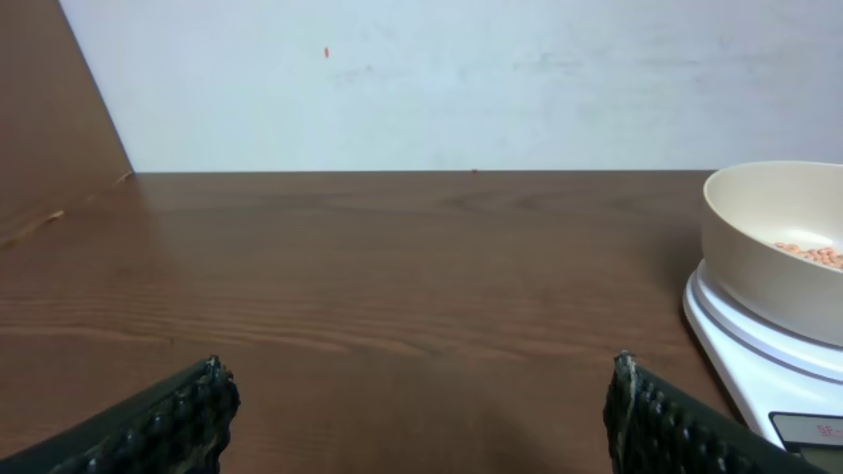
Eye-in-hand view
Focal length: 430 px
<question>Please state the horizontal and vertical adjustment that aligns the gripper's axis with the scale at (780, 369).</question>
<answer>right: 22.2 cm, then down: 11.8 cm</answer>
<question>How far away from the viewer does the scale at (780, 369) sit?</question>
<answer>roughly 26.5 cm</answer>
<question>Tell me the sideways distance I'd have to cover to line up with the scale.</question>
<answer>right: 22.2 cm</answer>
